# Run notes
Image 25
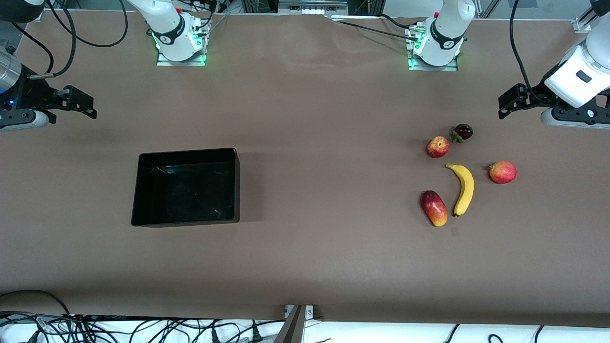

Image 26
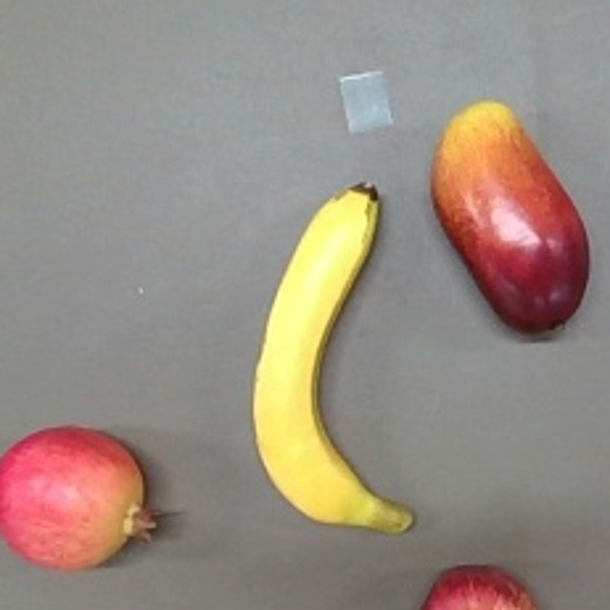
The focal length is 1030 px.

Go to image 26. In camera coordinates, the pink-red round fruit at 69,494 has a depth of 20.5 inches.
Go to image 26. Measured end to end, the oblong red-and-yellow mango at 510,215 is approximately 4.5 inches.
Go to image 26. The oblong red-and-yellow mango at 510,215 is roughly 2.5 inches across.
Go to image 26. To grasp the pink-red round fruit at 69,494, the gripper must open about 3.1 inches.
